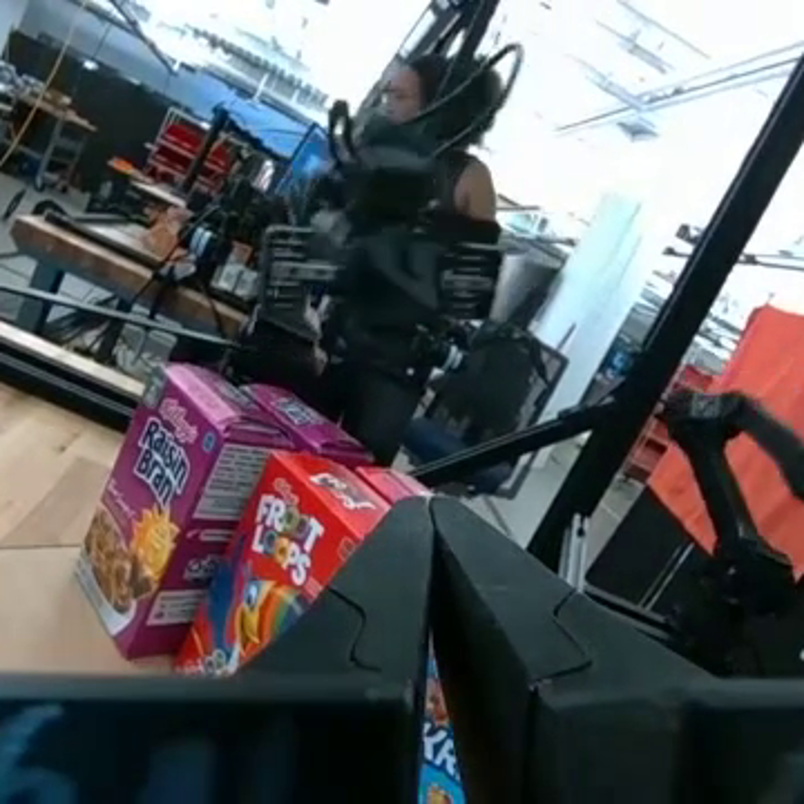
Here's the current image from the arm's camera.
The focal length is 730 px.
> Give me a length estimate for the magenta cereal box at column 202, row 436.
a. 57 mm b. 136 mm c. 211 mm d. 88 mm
b.
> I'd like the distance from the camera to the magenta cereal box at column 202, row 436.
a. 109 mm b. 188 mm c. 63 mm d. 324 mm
d.
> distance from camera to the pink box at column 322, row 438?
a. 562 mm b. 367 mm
b.
